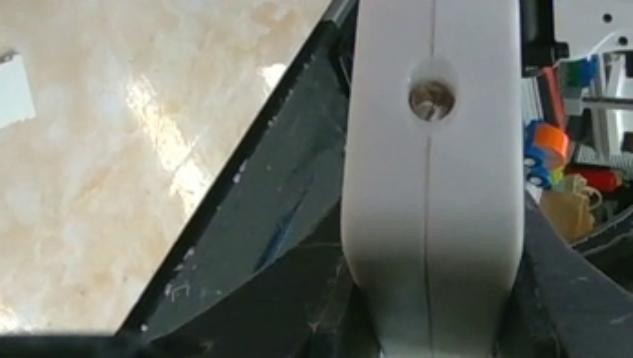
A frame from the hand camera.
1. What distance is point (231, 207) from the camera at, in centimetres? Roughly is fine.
Roughly 47 centimetres from the viewpoint.
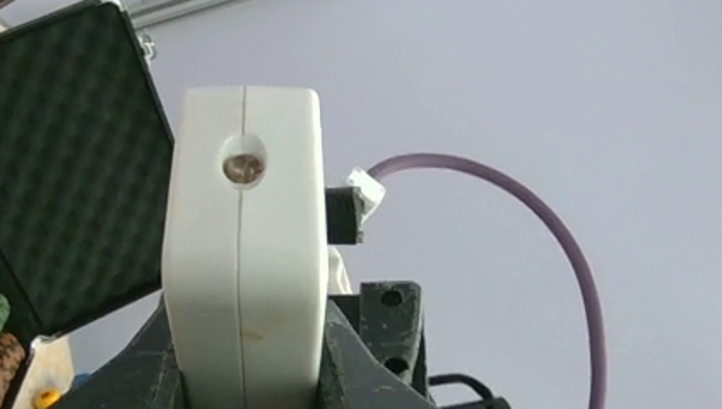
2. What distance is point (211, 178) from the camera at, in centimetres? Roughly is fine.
Roughly 9 centimetres from the viewpoint.
